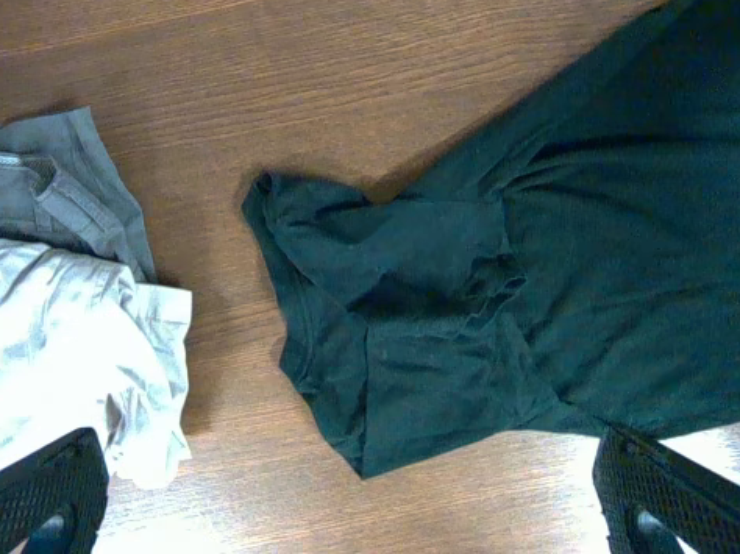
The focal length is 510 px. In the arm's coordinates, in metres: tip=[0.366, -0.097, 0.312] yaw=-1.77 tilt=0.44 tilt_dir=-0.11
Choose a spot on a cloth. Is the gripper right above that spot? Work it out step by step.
Cloth: at (594, 281)
Spot straight below the gripper: (369, 310)
Offset right in the picture ≈ 0.179 m
Offset up in the picture ≈ 0.023 m
Picture right, in the arm's axes = (cos(yaw), sin(yaw)) = (cos(-1.77), sin(-1.77)) = (-0.198, -0.980)
Picture up, in the arm's axes = (-sin(yaw), cos(yaw)) = (0.980, -0.198)
Move = offset right × picture right + offset up × picture up = 0.179 × (-0.198, -0.980) + 0.023 × (0.980, -0.198) = (-0.013, -0.180) m
Goal = tip + move = (0.366, -0.097) + (-0.013, -0.180) = (0.353, -0.277) m
Length of the move = √((-0.013)² + (-0.180)²) = 0.180 m
Lined up (within 0.02 m)? 0.180 ≥ 0.02, so no
